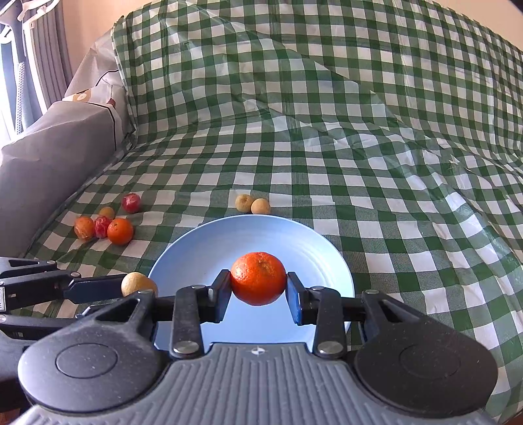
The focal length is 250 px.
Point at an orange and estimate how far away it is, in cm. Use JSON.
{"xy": [258, 276], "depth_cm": 13.1}
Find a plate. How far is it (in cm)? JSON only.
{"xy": [211, 247], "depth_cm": 28.1}
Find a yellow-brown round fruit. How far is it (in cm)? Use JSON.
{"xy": [260, 205], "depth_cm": 32.7}
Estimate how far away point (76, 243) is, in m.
0.302
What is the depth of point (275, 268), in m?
0.136
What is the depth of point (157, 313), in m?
0.085
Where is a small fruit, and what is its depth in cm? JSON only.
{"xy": [120, 230], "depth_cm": 29.0}
